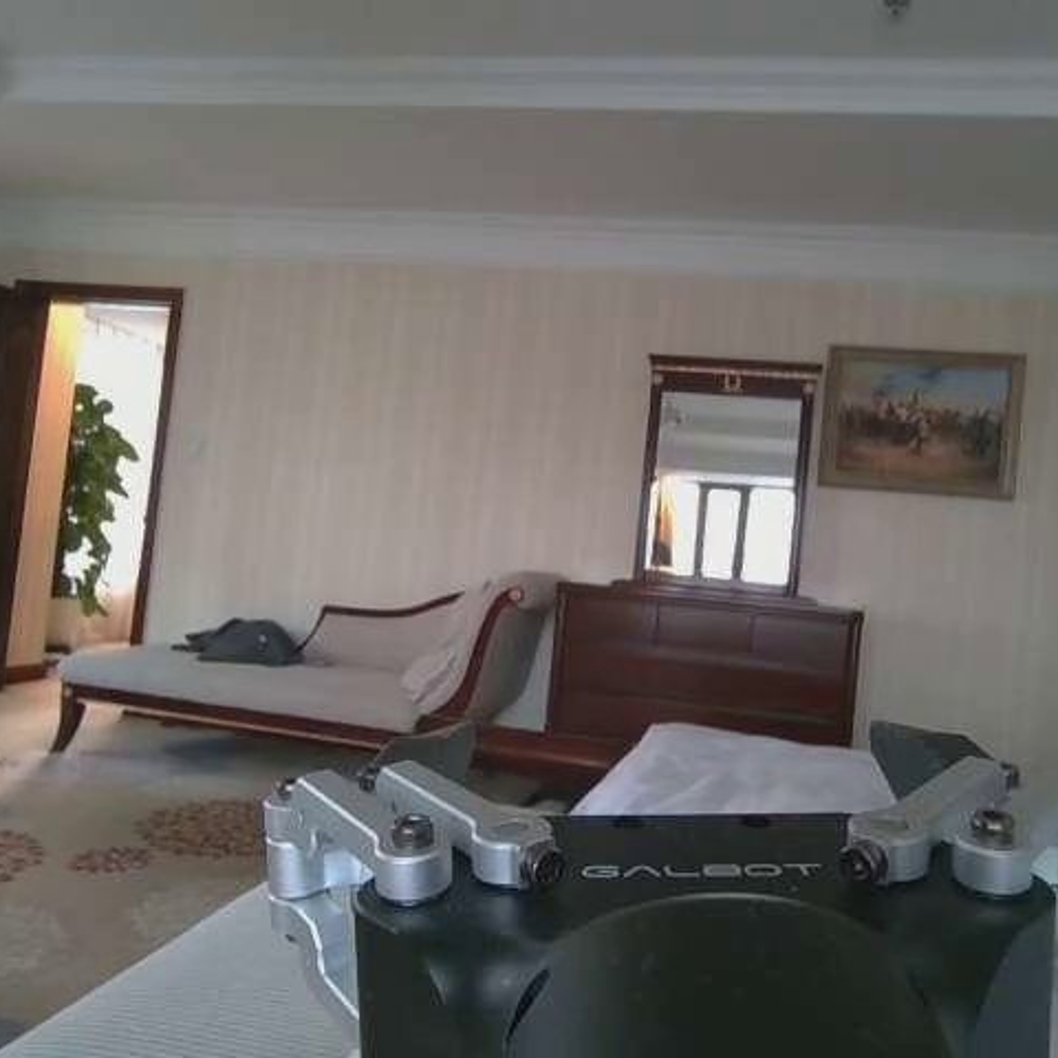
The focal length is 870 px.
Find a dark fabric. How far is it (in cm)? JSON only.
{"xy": [239, 640], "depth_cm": 354.0}
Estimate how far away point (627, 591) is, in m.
3.205
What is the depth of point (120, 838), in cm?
246.6
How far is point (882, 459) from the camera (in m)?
3.503
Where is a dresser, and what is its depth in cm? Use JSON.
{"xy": [646, 651], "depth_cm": 317.7}
